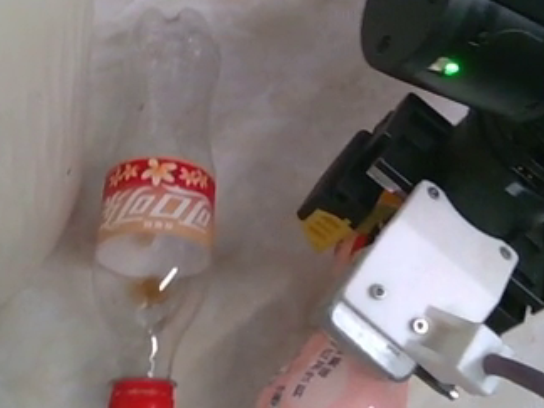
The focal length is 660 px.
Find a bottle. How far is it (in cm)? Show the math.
Position in the image: (155, 237)
Edge pixels: (102, 212), (214, 226)
Size in the image = √((214 − 102)² + (226 − 212)²) = 113 px
Real size ≈ 5.8 cm
Depth = focal length × real size / size in the image = 660 × 5.8 / 113 = 33.9 cm
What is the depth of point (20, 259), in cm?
32.7
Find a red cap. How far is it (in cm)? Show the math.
Position in the image: (140, 403)
Edge pixels: (108, 403), (173, 403)
Size in the image = 173 − 108 = 65 px
Real size ≈ 3.0 cm
Depth = focal length × real size / size in the image = 660 × 3.0 / 65 = 30.5 cm
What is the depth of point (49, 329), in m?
0.348
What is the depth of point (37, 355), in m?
0.340
